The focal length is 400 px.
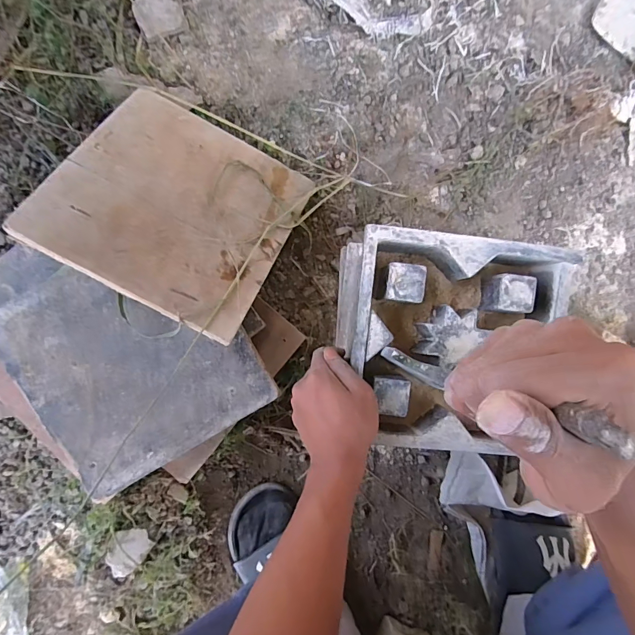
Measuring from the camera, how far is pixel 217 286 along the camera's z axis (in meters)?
0.425

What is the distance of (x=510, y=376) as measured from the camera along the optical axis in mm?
166

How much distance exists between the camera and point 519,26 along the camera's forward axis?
561mm

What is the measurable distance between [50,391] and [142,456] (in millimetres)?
126

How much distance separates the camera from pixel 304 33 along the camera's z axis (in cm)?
53.9

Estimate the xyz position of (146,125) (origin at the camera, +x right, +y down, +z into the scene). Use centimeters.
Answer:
(-20.1, -22.3, 47.4)

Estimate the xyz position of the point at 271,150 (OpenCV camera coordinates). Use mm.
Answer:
(-60, -216, 531)

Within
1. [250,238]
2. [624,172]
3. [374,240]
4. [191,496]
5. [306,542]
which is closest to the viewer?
[306,542]

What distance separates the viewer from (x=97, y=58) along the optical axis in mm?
501

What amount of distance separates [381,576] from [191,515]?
28.0 cm

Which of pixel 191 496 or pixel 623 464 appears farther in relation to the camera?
pixel 191 496

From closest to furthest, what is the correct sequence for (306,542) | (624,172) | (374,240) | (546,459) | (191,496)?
1. (546,459)
2. (306,542)
3. (374,240)
4. (191,496)
5. (624,172)

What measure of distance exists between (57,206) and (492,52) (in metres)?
0.570

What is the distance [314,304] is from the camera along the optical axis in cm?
53.8

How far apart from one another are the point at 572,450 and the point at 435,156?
0.476m

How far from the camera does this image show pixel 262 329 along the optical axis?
491mm

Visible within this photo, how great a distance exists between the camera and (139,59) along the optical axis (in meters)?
0.512

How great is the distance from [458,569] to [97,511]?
1.657 ft

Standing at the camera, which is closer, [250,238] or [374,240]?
[374,240]

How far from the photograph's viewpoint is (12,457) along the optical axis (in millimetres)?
494

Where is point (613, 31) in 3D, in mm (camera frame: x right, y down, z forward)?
(391, -375, 557)

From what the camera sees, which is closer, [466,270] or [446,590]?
[466,270]

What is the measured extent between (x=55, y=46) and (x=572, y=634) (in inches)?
34.71
